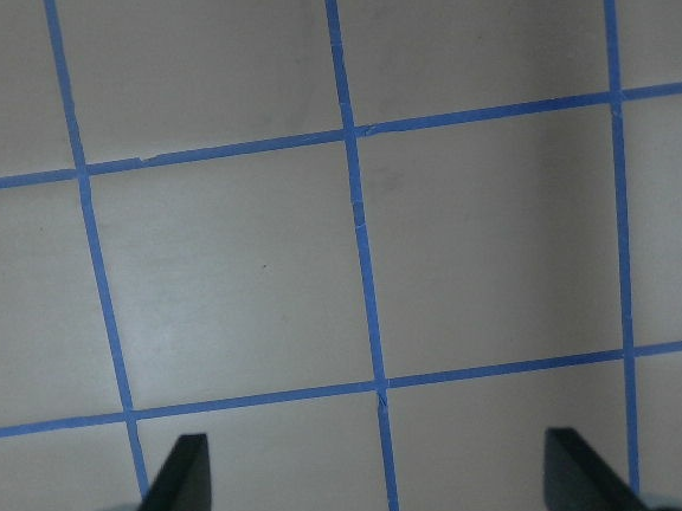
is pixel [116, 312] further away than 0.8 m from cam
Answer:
no
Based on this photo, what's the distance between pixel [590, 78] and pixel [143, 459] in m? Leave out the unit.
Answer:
0.552
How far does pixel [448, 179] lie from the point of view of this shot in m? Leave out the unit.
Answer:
0.500
